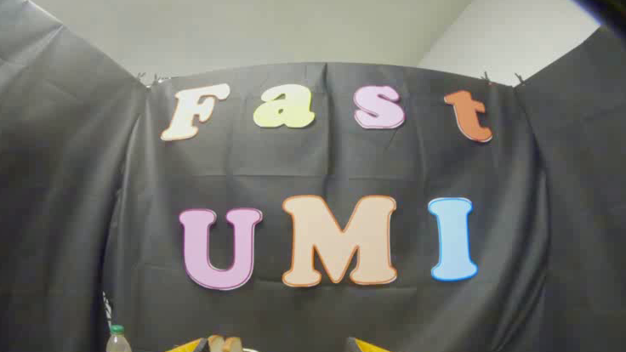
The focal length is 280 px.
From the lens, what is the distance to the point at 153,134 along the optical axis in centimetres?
103.6

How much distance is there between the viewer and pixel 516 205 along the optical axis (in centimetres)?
78.1

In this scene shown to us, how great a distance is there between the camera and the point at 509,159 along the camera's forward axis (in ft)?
2.878

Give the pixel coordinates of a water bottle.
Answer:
(120, 350)

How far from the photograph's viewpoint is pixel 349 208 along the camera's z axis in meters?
0.851

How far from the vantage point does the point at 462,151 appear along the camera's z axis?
90.6cm

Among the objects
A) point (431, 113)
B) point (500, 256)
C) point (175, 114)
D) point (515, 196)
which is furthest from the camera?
point (175, 114)

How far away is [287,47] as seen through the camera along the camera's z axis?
5.050 feet

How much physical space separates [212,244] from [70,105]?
92.3 cm

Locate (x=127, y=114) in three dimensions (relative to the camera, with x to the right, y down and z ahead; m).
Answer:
(-0.840, -0.386, 1.073)

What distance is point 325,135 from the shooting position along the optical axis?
3.165 feet

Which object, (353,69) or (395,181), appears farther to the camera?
(353,69)

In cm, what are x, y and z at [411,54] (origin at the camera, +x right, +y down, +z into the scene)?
(64.9, -95.1, 160.0)

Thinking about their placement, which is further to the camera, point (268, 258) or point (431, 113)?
point (431, 113)

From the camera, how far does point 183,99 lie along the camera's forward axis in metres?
1.119

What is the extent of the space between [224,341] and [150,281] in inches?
19.87

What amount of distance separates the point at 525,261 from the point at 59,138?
1.752 m

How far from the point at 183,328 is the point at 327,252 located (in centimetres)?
56.9
